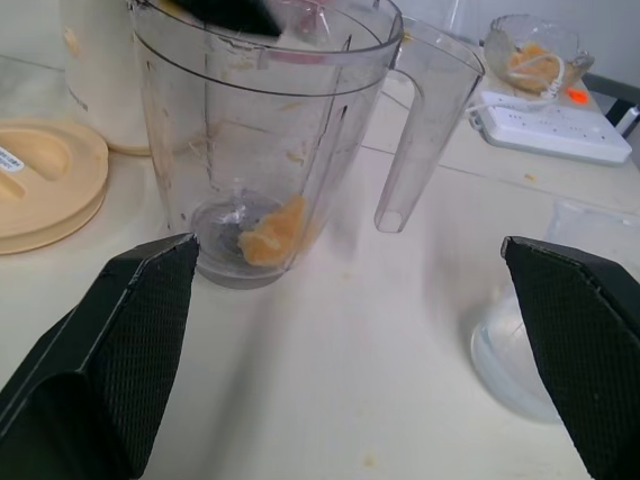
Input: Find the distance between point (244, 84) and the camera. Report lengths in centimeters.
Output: 16.9
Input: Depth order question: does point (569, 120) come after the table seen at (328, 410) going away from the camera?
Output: yes
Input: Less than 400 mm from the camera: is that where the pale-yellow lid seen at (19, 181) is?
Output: yes
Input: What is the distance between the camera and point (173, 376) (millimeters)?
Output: 84
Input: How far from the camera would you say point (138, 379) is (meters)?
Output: 0.067
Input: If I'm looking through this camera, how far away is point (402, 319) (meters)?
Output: 0.306
